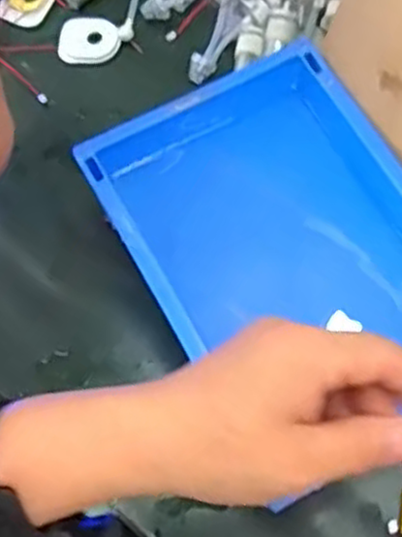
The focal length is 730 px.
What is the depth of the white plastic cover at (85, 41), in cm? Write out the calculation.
Edges: (57, 42), (121, 42)
True size ~ 6.1 cm
Size in pixels = 121 - 57 = 64 px
Distance from the camera = focal length * true size / size in pixels = 730 * 6.1 / 64 = 69.6 cm
